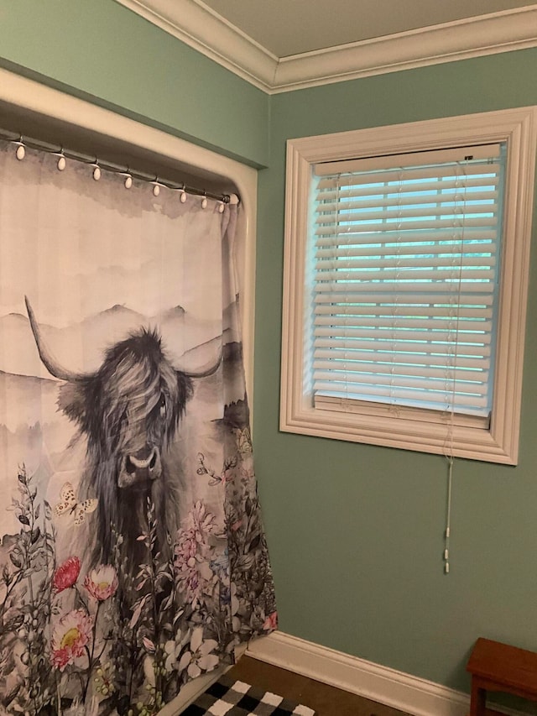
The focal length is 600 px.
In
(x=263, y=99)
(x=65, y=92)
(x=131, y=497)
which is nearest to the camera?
(x=65, y=92)

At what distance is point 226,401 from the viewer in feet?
7.38

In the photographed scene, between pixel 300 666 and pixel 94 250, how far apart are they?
1724mm

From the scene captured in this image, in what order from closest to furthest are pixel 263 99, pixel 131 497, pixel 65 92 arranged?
1. pixel 65 92
2. pixel 131 497
3. pixel 263 99

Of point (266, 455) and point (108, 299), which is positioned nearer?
point (108, 299)

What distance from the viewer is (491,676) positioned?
177 centimetres

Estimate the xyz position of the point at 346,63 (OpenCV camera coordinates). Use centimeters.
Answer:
(26, -100, 205)

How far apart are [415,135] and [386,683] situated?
1.89m

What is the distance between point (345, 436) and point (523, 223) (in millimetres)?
918

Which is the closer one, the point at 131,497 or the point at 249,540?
the point at 131,497

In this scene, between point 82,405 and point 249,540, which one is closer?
point 82,405

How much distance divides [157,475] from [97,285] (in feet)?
2.08

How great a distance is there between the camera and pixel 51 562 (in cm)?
158

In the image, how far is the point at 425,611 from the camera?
2076mm

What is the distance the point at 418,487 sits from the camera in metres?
2.06

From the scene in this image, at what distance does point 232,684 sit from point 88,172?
1.85 metres

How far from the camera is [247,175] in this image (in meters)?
2.25

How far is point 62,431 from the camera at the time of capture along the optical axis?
63.6 inches

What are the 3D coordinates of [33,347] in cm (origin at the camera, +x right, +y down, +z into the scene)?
(-60, -3, 153)

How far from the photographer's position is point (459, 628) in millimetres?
2020

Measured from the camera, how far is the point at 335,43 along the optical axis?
2012mm

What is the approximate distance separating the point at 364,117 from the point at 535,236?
2.31ft

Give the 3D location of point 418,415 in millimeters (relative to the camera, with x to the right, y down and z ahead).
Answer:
(516, 200, 2084)
